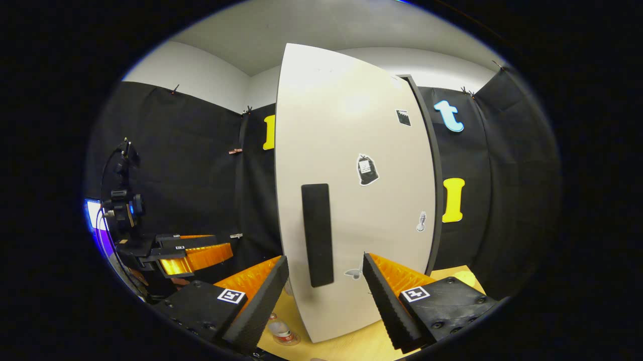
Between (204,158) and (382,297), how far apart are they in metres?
1.188

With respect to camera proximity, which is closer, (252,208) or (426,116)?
(426,116)

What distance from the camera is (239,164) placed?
3.575ft

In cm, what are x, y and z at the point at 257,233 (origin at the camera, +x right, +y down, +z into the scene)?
(-44.3, 38.7, 99.6)

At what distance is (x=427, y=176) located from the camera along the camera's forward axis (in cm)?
27.5

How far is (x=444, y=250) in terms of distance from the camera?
698 mm

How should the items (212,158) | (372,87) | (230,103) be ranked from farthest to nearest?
1. (230,103)
2. (212,158)
3. (372,87)

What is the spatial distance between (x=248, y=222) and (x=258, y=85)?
141.0 cm

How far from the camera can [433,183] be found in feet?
0.931

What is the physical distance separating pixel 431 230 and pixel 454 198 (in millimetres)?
659

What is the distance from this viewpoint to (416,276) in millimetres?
83

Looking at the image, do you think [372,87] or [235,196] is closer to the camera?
[372,87]

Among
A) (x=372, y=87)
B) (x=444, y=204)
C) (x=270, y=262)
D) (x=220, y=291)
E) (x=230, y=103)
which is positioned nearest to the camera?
(x=220, y=291)

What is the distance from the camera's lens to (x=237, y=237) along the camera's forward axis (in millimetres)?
980

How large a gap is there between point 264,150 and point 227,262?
94.4 centimetres

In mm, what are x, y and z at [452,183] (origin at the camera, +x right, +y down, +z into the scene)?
(738, -4, 693)

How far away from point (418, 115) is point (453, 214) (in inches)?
30.46

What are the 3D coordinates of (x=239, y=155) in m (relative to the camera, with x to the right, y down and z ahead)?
(-0.634, -0.249, 1.096)

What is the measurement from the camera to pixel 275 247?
0.946 metres

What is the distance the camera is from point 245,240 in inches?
40.38

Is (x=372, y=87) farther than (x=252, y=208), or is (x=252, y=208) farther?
(x=252, y=208)

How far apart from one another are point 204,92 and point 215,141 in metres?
0.589

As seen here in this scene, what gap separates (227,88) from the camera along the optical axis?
3.450 ft
